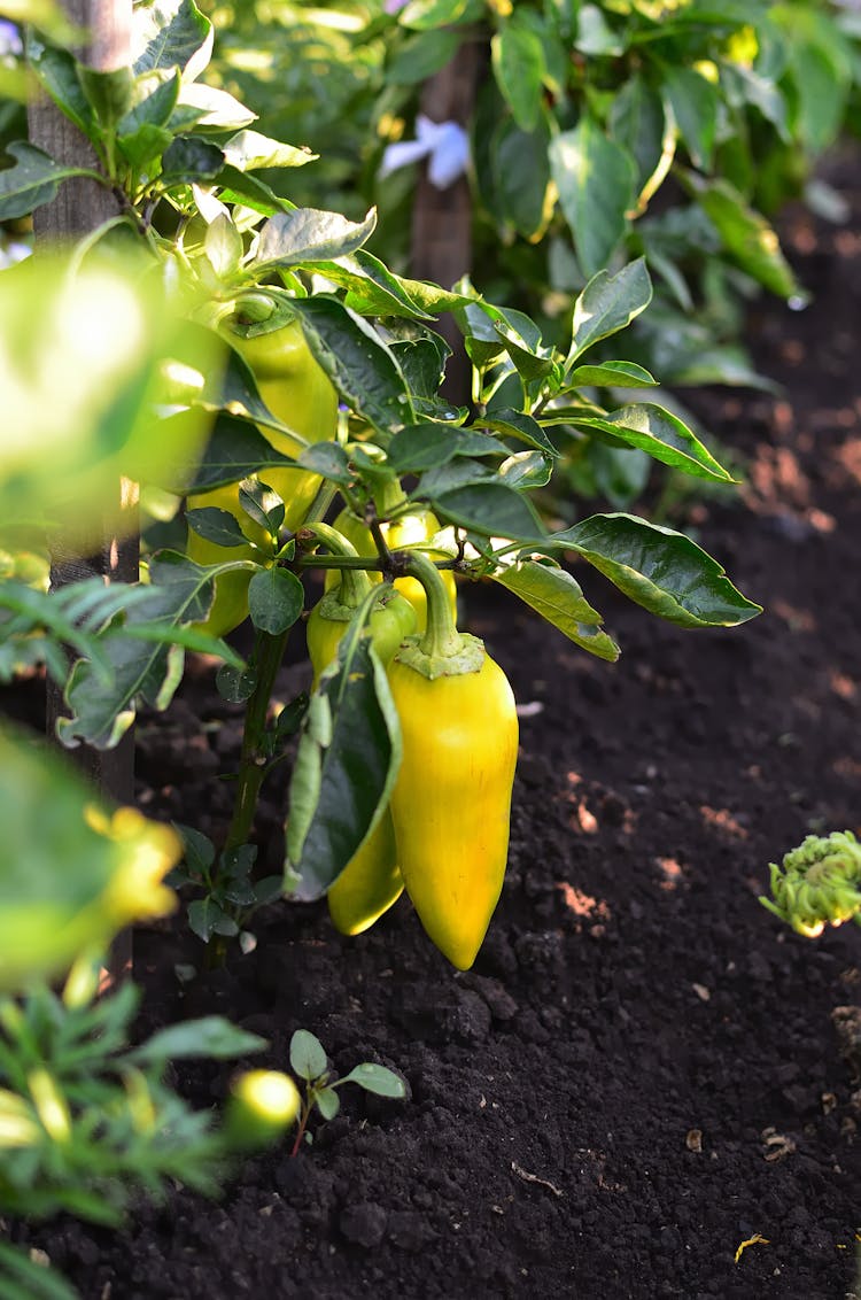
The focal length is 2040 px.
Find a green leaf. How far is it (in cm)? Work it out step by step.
Position in the image: (342, 765)
Opposite edges: (313, 897), (370, 598)
Size in the image = √((370 - 313)² + (897 - 598)²) = 304 px
Real size ≈ 9.5 cm
Depth = focal length · real size / size in the image = 2040 · 9.5 / 304 = 63.8 cm
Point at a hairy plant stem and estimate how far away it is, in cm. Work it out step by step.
Position in the image: (254, 737)
Opposite edges: (238, 846), (269, 633)
Size in the image = √((269 - 238)² + (846 - 633)²) = 215 px
Real size ≈ 7.9 cm
Depth = focal length · real size / size in the image = 2040 · 7.9 / 215 = 75.0 cm
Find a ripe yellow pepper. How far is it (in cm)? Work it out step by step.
Position in the image: (451, 778)
Opposite edges: (427, 559), (458, 968)
Size in the image = √((458 - 427)² + (968 - 559)²) = 410 px
Real size ≈ 14.1 cm
Depth = focal length · real size / size in the image = 2040 · 14.1 / 410 = 70.2 cm
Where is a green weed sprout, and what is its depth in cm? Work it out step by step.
Position in the image: (326, 1085)
Opposite edges: (294, 1072), (405, 1086)
Size in the image = √((405 - 294)² + (1086 - 1072)²) = 112 px
Real size ≈ 4.0 cm
Depth = focal length · real size / size in the image = 2040 · 4.0 / 112 = 72.9 cm
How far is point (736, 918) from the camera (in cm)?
89.6
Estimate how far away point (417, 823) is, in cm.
70.0
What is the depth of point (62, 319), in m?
0.543
